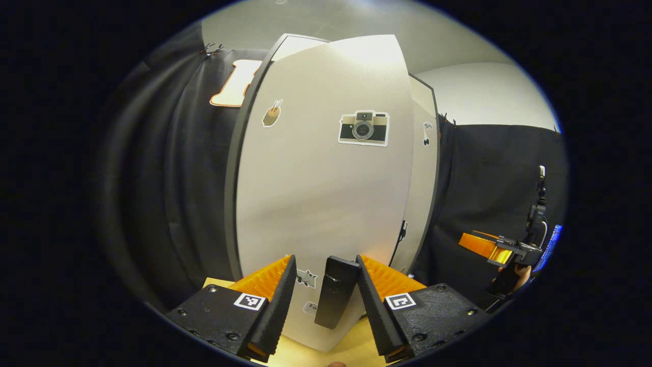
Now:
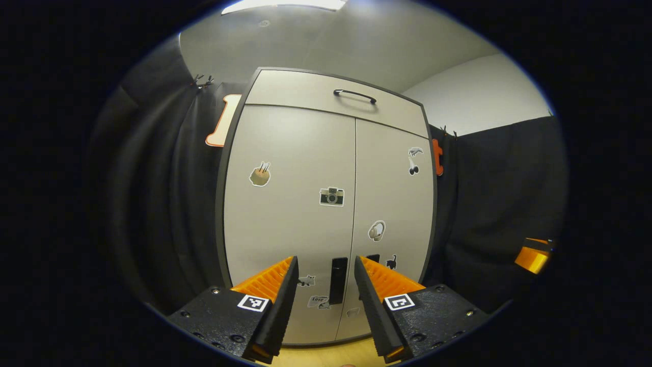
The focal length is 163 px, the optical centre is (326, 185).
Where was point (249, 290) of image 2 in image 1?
on the gripper
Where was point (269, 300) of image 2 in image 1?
on the gripper
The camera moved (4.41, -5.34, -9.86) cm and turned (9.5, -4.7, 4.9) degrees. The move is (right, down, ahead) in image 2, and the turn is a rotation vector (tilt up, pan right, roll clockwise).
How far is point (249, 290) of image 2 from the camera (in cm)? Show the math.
In image 1: it moves with the camera, so can't triangulate
Depth ~ 7.8 cm
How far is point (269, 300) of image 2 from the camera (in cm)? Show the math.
In image 1: it moves with the camera, so can't triangulate
Depth ~ 6.5 cm
